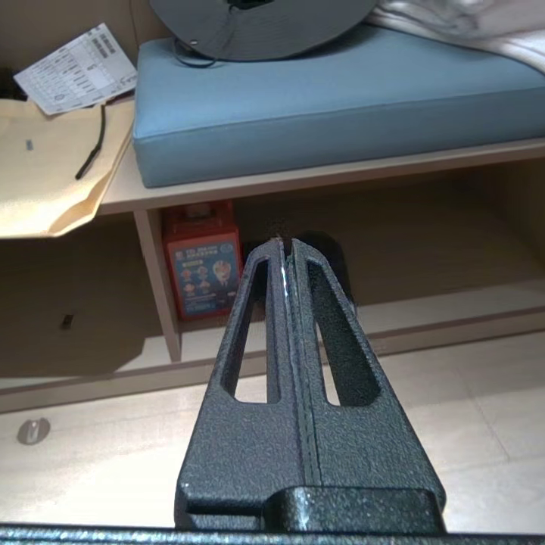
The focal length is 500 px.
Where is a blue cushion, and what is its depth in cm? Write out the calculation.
Location: (393, 93)
Edge pixels: (135, 116), (527, 65)
Apparent size = √((527 - 135)² + (116 - 65)²) = 395 px
Physical size ≈ 57.2 cm
Distance = focal length · physical size / apparent size = 500 · 57.2 / 395 = 72.4 cm
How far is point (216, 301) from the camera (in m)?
0.969
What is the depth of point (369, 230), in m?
1.169
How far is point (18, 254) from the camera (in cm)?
118.7
